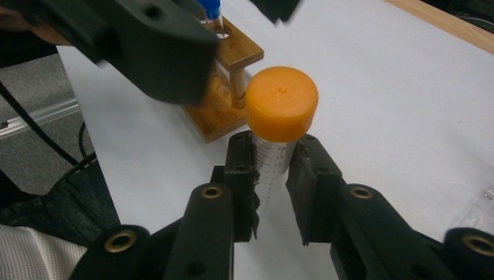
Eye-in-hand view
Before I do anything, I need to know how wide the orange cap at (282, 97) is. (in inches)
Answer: 0.6 inches
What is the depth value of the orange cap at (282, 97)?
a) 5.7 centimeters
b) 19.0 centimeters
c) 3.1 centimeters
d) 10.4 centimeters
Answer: a) 5.7 centimeters
